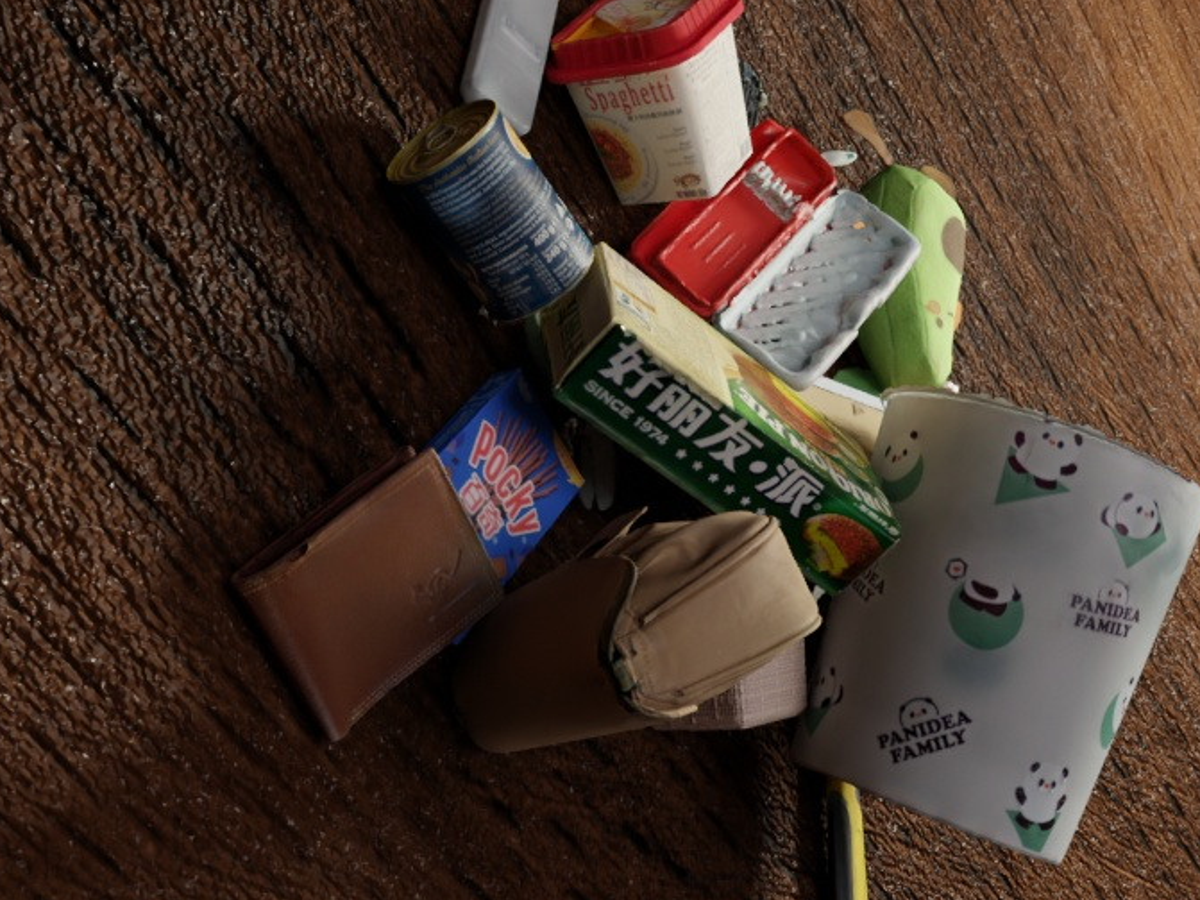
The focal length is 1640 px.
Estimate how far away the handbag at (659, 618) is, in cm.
87.9
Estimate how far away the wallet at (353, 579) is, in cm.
83.3
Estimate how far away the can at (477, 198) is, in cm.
95.5
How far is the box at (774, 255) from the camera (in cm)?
114.4
